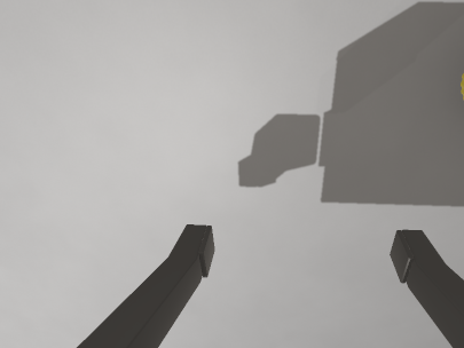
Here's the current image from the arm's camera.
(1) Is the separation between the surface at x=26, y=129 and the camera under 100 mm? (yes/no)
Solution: No
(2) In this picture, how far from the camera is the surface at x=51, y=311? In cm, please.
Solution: ~26.0 cm
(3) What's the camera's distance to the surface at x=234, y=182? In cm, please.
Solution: ~18.1 cm
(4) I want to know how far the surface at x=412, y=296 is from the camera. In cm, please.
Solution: ~20.0 cm
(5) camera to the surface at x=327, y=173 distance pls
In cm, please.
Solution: ~16.9 cm
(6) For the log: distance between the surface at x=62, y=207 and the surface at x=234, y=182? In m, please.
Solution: ~0.108 m
